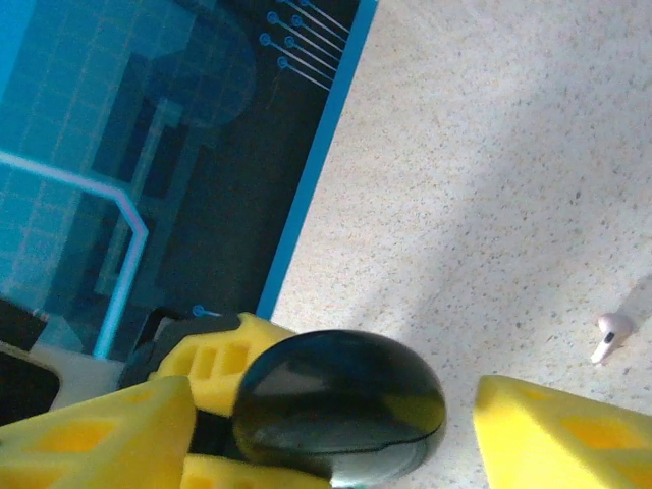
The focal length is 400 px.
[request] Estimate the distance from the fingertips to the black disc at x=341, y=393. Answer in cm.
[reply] 2.1 cm.
